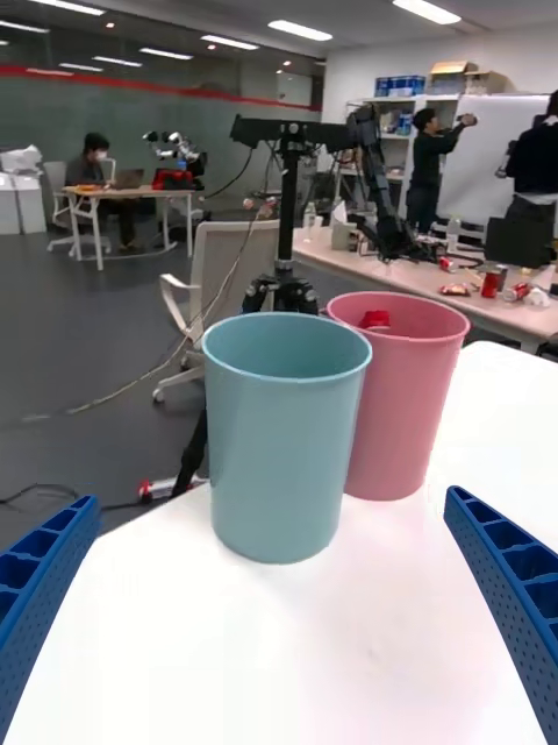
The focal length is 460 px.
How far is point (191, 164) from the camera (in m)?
5.520
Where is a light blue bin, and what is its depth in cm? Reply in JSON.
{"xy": [285, 442], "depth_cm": 40.2}
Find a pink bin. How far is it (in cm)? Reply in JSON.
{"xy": [401, 406], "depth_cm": 50.3}
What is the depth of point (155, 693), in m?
0.357
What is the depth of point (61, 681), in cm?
36.3
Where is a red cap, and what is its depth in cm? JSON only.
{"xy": [376, 318], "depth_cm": 59.3}
